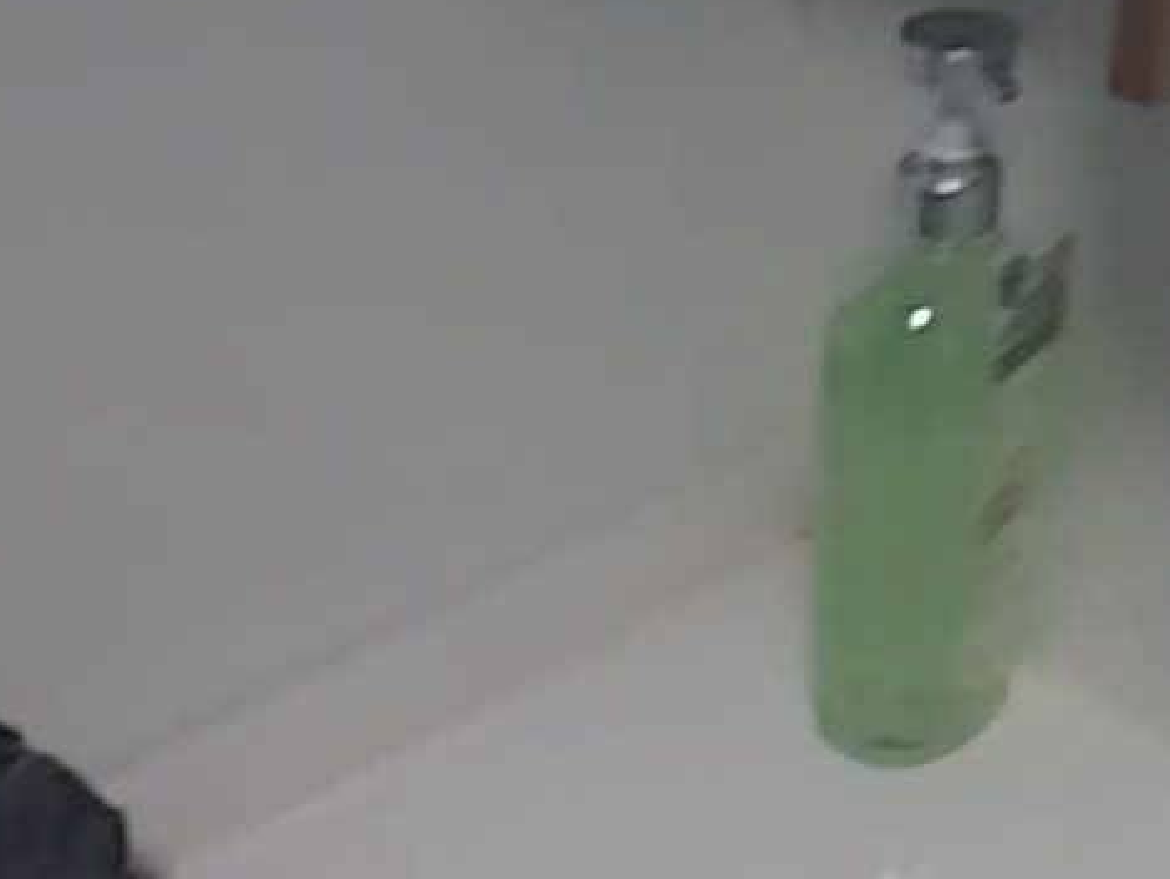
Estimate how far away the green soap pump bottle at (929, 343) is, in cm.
67.5
